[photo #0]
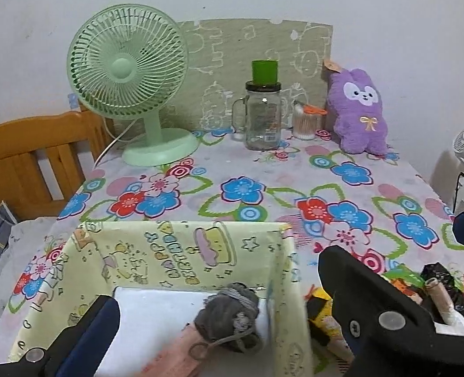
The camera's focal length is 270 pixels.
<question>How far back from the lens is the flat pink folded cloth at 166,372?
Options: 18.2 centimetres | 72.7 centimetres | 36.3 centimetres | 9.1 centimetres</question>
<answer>18.2 centimetres</answer>
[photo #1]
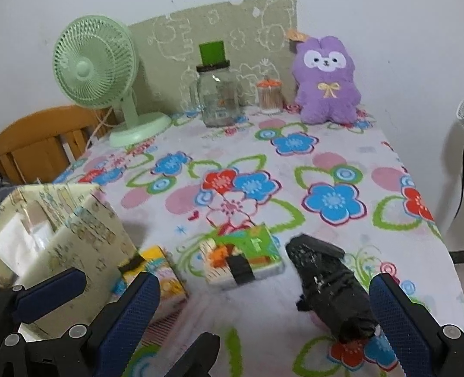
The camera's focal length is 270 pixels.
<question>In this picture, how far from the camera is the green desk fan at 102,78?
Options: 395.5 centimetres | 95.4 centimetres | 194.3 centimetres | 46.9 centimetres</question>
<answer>46.9 centimetres</answer>
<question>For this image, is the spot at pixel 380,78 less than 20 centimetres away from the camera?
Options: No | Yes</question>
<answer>No</answer>
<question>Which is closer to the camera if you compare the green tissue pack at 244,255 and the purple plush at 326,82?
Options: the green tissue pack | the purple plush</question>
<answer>the green tissue pack</answer>
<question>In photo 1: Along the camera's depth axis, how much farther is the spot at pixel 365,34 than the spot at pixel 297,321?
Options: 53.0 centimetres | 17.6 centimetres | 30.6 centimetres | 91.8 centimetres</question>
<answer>30.6 centimetres</answer>
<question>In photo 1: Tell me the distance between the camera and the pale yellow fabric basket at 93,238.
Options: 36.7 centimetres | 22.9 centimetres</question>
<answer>22.9 centimetres</answer>
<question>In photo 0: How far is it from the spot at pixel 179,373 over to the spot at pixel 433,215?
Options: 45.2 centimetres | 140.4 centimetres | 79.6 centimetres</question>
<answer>45.2 centimetres</answer>
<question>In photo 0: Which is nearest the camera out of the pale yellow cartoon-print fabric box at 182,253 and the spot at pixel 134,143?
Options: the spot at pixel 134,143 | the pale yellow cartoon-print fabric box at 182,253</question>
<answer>the pale yellow cartoon-print fabric box at 182,253</answer>
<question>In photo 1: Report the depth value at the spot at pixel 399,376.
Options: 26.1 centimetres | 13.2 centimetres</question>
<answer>13.2 centimetres</answer>
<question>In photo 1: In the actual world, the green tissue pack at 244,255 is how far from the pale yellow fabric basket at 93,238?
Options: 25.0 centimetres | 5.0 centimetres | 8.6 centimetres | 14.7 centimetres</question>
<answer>14.7 centimetres</answer>
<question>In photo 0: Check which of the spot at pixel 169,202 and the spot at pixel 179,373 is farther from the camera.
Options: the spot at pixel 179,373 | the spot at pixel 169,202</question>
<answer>the spot at pixel 169,202</answer>
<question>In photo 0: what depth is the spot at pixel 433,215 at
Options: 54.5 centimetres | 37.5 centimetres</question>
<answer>37.5 centimetres</answer>
